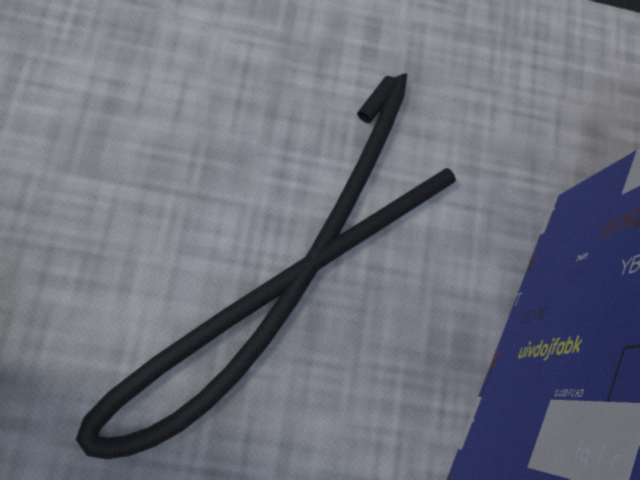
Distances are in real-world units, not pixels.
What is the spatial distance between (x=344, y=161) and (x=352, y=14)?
6.2cm

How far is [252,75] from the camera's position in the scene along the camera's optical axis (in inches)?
8.58

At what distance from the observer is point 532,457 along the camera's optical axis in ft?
0.493

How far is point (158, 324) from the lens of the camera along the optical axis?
192 mm

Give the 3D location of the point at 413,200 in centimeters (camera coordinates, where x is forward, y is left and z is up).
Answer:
(20.9, -3.3, 1.4)

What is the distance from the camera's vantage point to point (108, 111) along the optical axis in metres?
0.207

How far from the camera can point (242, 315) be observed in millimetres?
191

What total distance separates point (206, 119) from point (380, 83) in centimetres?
6.5

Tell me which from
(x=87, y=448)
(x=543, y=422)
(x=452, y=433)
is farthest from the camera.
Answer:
(x=452, y=433)

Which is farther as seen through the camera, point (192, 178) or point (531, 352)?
point (192, 178)

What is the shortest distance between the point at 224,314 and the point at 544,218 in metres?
0.124

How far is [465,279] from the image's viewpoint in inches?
8.31

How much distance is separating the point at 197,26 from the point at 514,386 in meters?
0.167

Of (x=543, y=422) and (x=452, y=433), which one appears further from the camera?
(x=452, y=433)

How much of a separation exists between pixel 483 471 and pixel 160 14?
190 millimetres

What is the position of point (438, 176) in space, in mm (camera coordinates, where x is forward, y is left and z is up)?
(213, -43, 23)

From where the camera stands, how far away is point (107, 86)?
209 mm

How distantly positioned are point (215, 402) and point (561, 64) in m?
0.187

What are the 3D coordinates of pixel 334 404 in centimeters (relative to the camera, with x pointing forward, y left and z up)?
(19.4, -0.5, -5.4)

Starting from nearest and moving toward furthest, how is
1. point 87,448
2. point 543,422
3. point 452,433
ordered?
1. point 543,422
2. point 87,448
3. point 452,433

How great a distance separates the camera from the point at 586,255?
0.576ft

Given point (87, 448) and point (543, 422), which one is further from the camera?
point (87, 448)

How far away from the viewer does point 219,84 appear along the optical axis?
0.706ft
